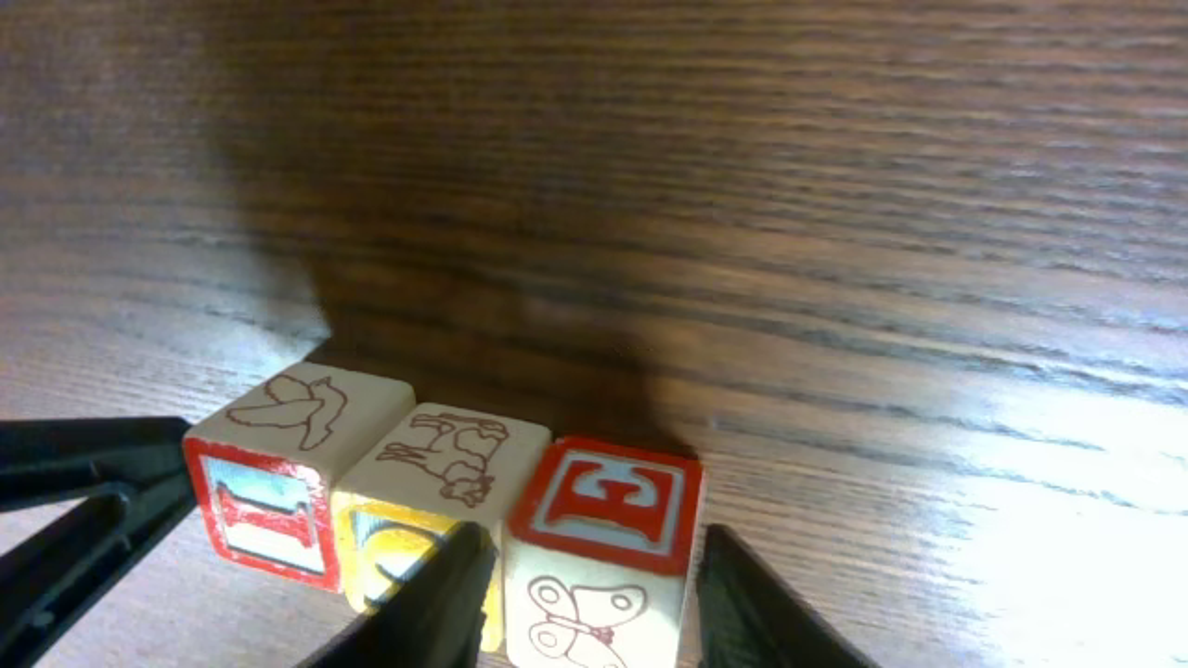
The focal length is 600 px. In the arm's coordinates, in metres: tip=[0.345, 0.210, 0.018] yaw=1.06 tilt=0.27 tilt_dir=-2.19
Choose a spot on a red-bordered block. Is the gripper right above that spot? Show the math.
Red-bordered block: at (607, 503)
Going straight down, the gripper lands at: (587, 553)
Gap right in the image: about 0.002 m
Gap up in the image: about 0.005 m
Image right, in the arm's axes = (cos(yaw), sin(yaw)) = (cos(1.06), sin(1.06)) = (0.489, 0.872)
Image up, in the arm's axes = (-sin(yaw), cos(yaw)) = (-0.872, 0.489)
Move = gap right * image right + gap up * image up = 0.002 * (0.489, 0.872) + 0.005 * (-0.872, 0.489) = (-0.003, 0.004) m
New position = tip + move = (0.345, 0.210) + (-0.003, 0.004) = (0.342, 0.214) m
Distance to move = sqrt((-0.003)^2 + 0.004^2) = 0.005 m
Lined up (within 0.02 m)? 0.005 < 0.02, so yes
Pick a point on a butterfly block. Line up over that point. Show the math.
Butterfly block: at (283, 442)
Going straight down, the gripper lands at: (587, 553)
Gap right in the image: about -0.054 m
Gap up in the image: about 0.011 m
Image right, in the arm's axes = (cos(yaw), sin(yaw)) = (cos(1.06), sin(1.06)) = (0.489, 0.872)
Image up, in the arm's axes = (-sin(yaw), cos(yaw)) = (-0.872, 0.489)
Move = gap right * image right + gap up * image up = -0.054 * (0.489, 0.872) + 0.011 * (-0.872, 0.489) = (-0.036, -0.042) m
New position = tip + move = (0.345, 0.210) + (-0.036, -0.042) = (0.309, 0.168) m
Distance to move = sqrt((-0.036)^2 + (-0.042)^2) = 0.055 m
Already lined up (within 0.02 m)? 0.055 >= 0.02, so no
